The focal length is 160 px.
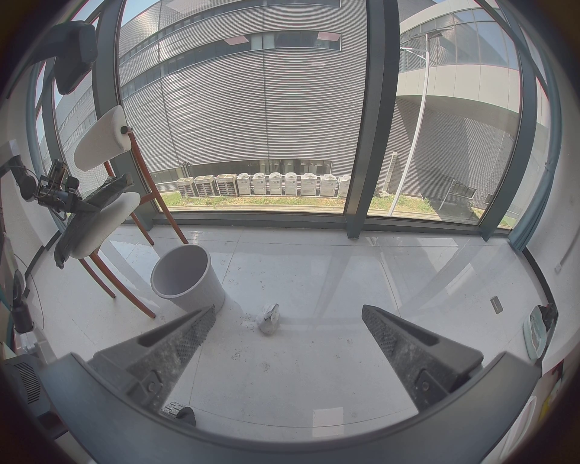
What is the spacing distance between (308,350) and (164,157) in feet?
4.220

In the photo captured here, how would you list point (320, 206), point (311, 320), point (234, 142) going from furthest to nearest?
point (320, 206)
point (234, 142)
point (311, 320)

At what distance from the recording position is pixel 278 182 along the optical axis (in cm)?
88.3

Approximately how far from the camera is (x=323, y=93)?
0.567 m

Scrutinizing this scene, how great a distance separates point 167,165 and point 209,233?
544 millimetres

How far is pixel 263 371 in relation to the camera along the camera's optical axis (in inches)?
16.47

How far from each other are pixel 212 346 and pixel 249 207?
790mm

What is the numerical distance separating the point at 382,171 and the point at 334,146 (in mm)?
314

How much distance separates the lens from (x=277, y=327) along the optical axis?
54.2cm

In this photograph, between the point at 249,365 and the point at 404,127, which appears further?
the point at 404,127

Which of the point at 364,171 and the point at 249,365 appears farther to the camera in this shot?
the point at 364,171

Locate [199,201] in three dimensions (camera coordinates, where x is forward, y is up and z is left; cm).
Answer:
(98.7, 21.8, 62.0)

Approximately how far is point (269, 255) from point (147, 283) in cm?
69.7

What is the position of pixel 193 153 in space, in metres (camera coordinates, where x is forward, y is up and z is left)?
(0.775, 0.466, 0.557)

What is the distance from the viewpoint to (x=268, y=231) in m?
0.950

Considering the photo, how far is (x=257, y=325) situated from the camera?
543mm

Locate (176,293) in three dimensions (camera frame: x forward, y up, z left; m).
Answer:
(0.525, -0.244, 0.450)

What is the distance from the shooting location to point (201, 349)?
45.9 centimetres

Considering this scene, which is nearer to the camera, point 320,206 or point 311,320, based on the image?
point 311,320

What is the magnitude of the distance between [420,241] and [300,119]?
3.451ft

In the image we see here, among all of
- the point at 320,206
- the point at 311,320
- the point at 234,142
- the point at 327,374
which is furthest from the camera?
the point at 320,206

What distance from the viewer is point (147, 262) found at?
0.741 m

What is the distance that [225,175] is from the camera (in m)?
0.866
